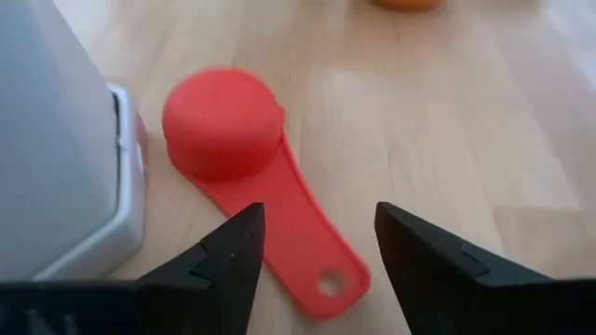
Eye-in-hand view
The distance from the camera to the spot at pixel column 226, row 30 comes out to 215 mm.
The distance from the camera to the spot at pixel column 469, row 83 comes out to 192 mm.
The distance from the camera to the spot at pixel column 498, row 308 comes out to 52 mm.
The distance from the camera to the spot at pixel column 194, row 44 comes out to 205 mm.
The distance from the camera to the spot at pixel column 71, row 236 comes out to 100 mm.
